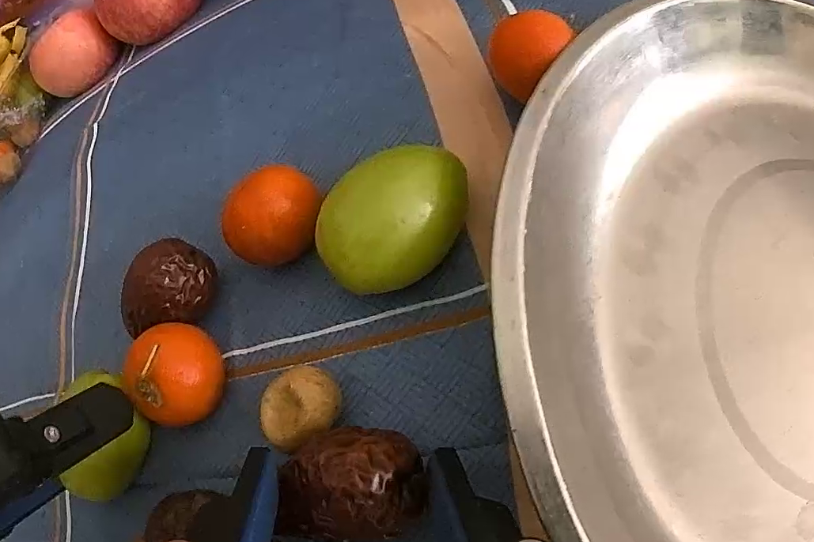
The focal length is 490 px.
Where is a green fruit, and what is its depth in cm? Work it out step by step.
Position in the image: (391, 220)
Endpoints: (356, 165), (434, 268)
Apparent span = sqrt((434 - 356)^2 + (268 - 165)^2) = 129 px
True span ≈ 3.7 cm
Depth = focal length * true span / apparent span = 490 * 3.7 / 129 = 14.1 cm
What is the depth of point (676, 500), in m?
0.10
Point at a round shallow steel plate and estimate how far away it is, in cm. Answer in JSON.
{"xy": [738, 284], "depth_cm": 11.0}
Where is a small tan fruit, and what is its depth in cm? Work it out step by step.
Position in the image: (303, 401)
Endpoints: (261, 427), (335, 383)
Apparent span = sqrt((335 - 261)^2 + (427 - 383)^2) = 86 px
True span ≈ 2.5 cm
Depth = focal length * true span / apparent span = 490 * 2.5 / 86 = 14.2 cm
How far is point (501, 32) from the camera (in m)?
0.13
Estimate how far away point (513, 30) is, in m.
0.13
